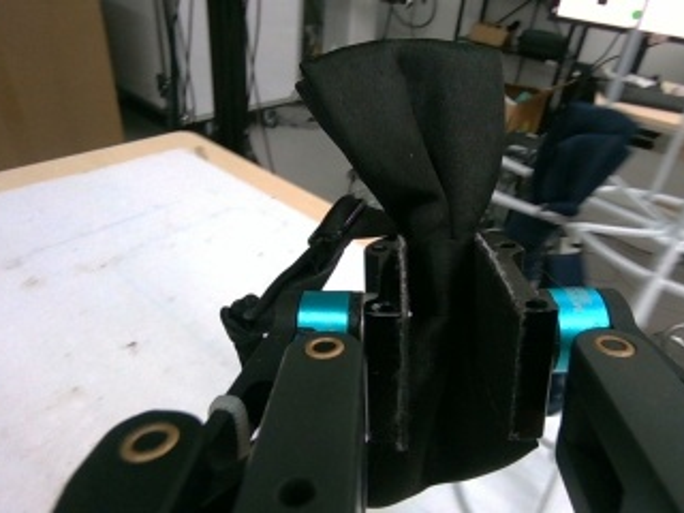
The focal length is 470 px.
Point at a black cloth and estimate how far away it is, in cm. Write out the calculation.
Position in the image: (402, 97)
Endpoints: (393, 41), (467, 477)
Apparent size = √((467 − 393)² + (477 − 41)²) = 442 px
Real size ≈ 10.4 cm
Depth = focal length × real size ÷ apparent size = 470 × 10.4 ÷ 442 = 11.1 cm
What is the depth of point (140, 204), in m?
0.530
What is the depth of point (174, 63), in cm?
120.5
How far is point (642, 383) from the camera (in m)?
0.061
